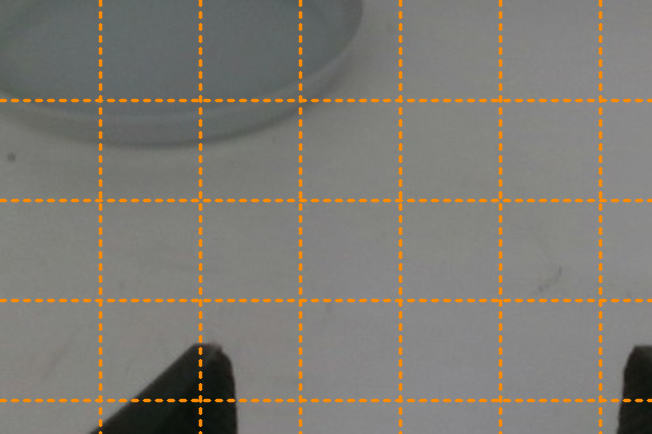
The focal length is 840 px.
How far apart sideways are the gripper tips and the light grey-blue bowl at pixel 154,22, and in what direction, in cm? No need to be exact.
12cm left, roughly.
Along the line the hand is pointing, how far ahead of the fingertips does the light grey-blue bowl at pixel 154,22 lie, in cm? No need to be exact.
Something like 31cm.
